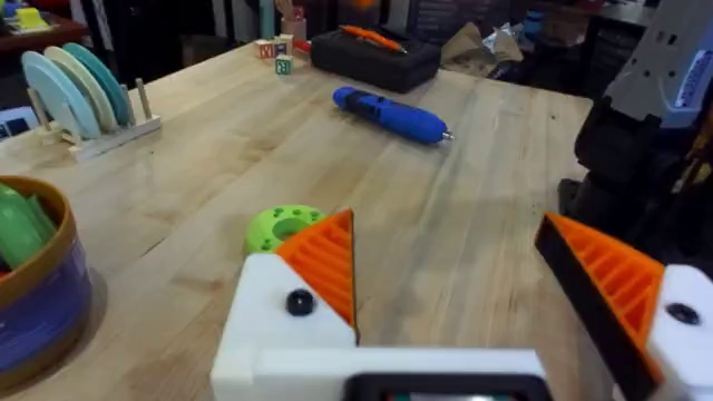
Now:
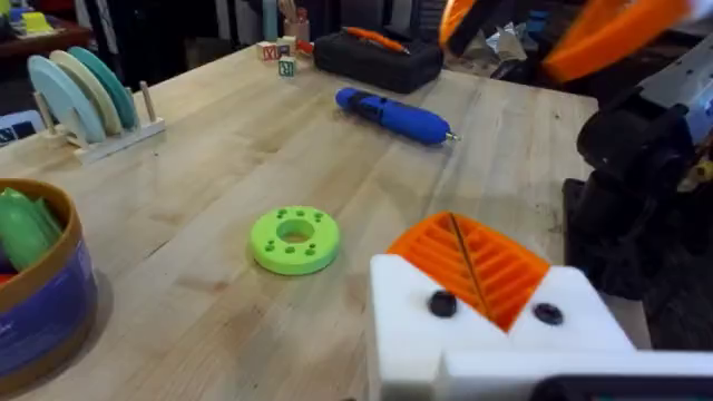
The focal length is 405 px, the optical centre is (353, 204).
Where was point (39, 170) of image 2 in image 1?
[33, 167]
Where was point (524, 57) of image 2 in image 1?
[520, 58]
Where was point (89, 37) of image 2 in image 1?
[84, 33]
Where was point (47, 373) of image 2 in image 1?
[40, 372]
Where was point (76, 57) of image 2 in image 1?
[71, 53]
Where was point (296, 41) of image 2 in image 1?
[293, 40]
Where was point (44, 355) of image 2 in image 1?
[37, 354]
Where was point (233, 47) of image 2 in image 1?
[229, 45]
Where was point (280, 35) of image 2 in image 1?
[277, 33]
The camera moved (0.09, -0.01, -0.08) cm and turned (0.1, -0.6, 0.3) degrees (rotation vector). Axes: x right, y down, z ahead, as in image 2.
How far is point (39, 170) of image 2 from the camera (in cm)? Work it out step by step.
Match in image 1: (33, 167)
Lens distortion: small
Corrected for the turn = (33, 167) rotated by (-0.1, 0.6, -0.3) degrees = (40, 170)
Shift in x = 40 - 39 = 1 px, too small to triangulate
Estimated depth ≈ 49.4 cm
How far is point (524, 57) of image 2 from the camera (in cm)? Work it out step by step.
Match in image 1: (520, 58)
Lens distortion: small
Corrected for the turn = (520, 58) rotated by (-0.1, 0.6, -0.3) degrees = (524, 57)
Shift in x = 524 - 524 = 0 px, too small to triangulate
Estimated depth ≈ 159.6 cm
